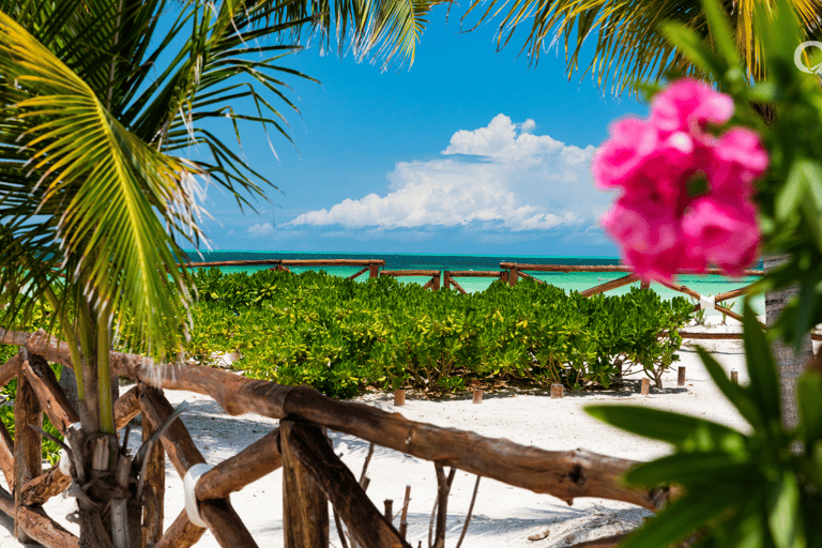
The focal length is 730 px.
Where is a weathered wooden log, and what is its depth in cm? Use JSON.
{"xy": [390, 429], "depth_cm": 244.8}
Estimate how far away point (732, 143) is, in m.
1.250
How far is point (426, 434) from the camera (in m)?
2.356
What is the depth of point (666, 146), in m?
1.268
